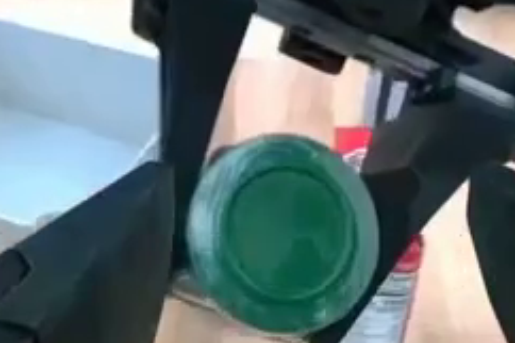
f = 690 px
[request] Width of the green-lidded jar at <284, 235> please. Tell me briefly.
[reply] Around 4.3 centimeters, I'd say.
